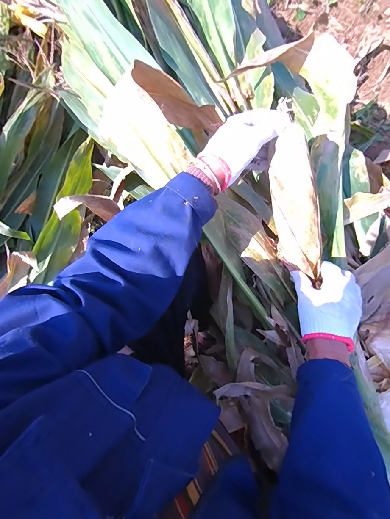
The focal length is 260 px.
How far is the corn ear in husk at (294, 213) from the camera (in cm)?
41.2
